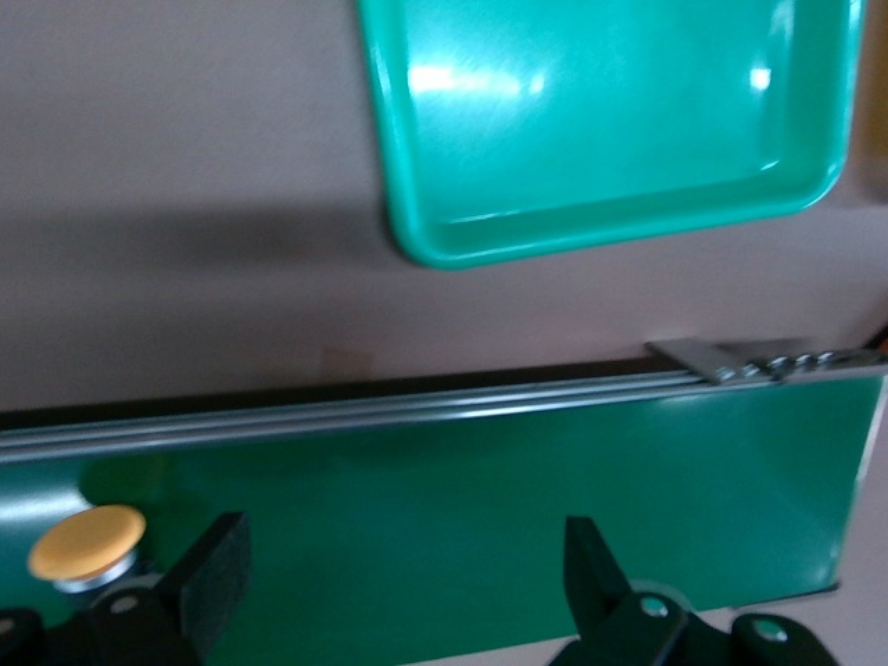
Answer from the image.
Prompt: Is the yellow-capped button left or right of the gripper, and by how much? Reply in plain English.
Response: Should be 13.8cm to the left.

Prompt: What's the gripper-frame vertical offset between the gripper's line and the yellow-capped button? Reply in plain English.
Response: I'd say 3.4cm down.

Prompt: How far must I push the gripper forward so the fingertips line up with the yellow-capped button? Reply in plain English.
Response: Around 6.0cm forward.

